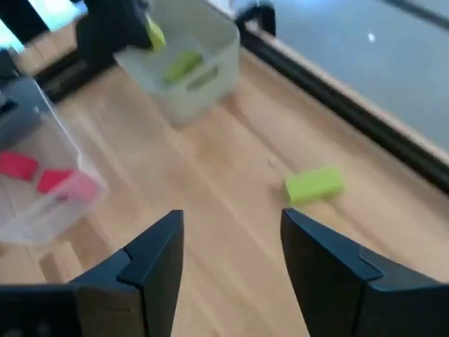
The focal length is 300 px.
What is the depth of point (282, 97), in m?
0.42
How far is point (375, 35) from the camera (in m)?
1.55
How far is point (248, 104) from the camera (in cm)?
42.4
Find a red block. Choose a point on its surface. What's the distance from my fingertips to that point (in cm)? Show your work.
Where the fingertips would meet: pixel (236, 221), depth ≈ 10.9 cm
Red block: pixel (15, 165), depth ≈ 42.7 cm
Ahead = object depth - fingertip depth = 42.7 - 10.9 = 31.8 cm
Right of the fingertips ≈ -28.3 cm
Down from the fingertips ≈ -2.5 cm
Straight-line distance = √(ahead² + right² + down²) = √(31.8² + (-28.3)² + (-2.5)²) = 42.6 cm
